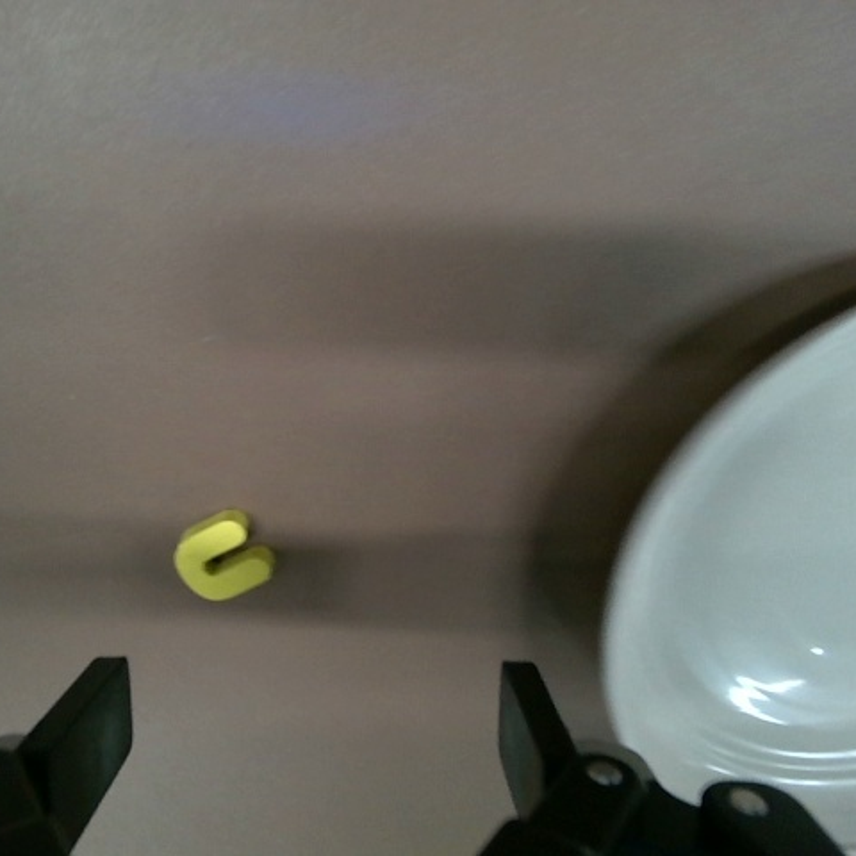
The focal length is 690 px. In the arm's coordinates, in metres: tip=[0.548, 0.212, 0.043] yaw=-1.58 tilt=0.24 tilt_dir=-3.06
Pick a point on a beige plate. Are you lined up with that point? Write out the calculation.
Beige plate: pixel (790, 607)
Where the gripper would land: (325, 571)
Error right in the picture ≈ 0.144 m
Error up in the picture ≈ -0.015 m
Picture right, in the arm's axes = (cos(yaw), sin(yaw)) = (cos(-1.58), sin(-1.58)) = (-0.009, -1.000)
Picture up, in the arm's axes = (-sin(yaw), cos(yaw)) = (1.000, -0.009)
Move = error right * picture right + error up * picture up = 0.144 * (-0.009, -1.000) + (-0.015) * (1.000, -0.009) = (-0.016, -0.144) m
Target = tip + move = (0.548, 0.212) + (-0.016, -0.144) = (0.532, 0.068) m
Distance to move = sqrt((-0.016)^2 + (-0.144)^2) = 0.145 m
Lined up (within 0.02 m)? 0.145 >= 0.02, so no
